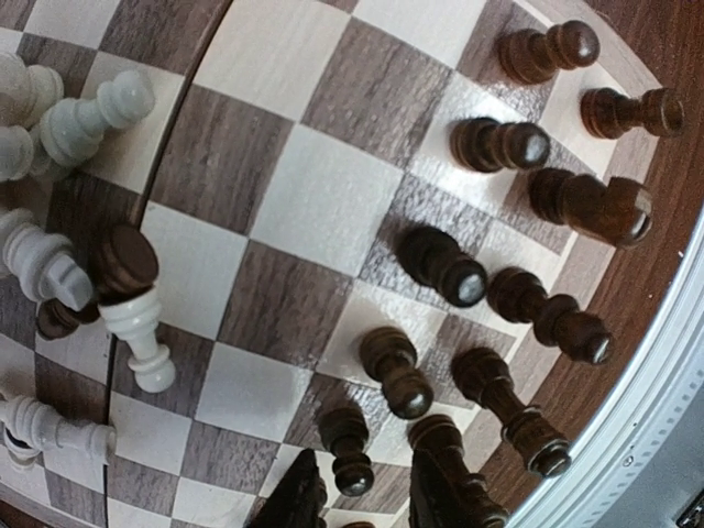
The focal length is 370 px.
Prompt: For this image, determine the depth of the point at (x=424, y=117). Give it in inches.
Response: 3.4 inches from the camera.

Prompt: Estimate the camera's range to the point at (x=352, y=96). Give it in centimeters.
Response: Approximately 8.2 centimeters.

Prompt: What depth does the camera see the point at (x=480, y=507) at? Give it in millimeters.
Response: The camera is 82 millimeters from the point at (x=480, y=507).

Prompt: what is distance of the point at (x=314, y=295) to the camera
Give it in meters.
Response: Looks like 0.097 meters.

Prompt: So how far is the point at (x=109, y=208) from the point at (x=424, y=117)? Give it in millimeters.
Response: Roughly 84 millimeters in a straight line.

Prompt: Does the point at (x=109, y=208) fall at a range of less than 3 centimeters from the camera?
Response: Nope.

